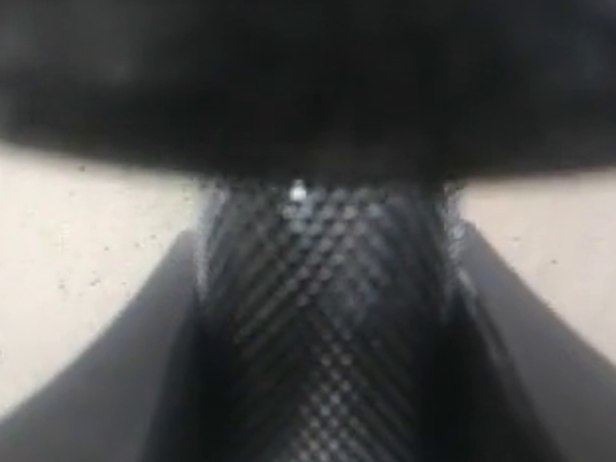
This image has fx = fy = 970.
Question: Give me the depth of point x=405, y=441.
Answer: 4.2 in

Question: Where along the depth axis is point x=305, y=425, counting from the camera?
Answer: 4.1 in

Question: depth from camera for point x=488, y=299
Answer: 4.1 in

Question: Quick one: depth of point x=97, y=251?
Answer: 9.6 in

